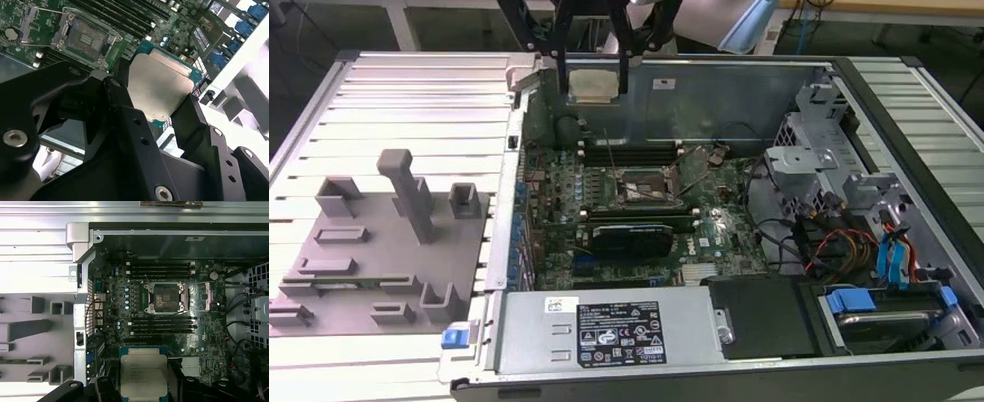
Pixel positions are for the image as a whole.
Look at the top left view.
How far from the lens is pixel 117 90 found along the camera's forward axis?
104mm

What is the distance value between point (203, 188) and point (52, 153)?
1.520 feet

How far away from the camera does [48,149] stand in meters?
0.460

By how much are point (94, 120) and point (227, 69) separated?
0.170 meters

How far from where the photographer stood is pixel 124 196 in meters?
0.067

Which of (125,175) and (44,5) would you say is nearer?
(125,175)

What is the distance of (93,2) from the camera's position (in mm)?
338

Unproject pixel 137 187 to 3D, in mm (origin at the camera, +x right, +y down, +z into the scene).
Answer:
(1, 24, 62)

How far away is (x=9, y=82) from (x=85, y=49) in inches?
12.33

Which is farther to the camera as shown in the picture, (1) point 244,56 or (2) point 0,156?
(1) point 244,56

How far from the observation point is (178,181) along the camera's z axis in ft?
0.257

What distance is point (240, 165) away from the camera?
4.15 inches

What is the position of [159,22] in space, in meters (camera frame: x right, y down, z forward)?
(0.039, -0.123, 0.350)

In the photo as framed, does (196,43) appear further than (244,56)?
Yes

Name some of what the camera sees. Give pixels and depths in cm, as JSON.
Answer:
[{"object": "dark square socket", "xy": [85, 37], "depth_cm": 36.9}, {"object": "cpu", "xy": [159, 84], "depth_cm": 14.1}]

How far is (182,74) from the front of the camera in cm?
13.7

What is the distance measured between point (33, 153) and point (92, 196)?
0.020 metres

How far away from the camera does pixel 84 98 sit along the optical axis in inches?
4.02
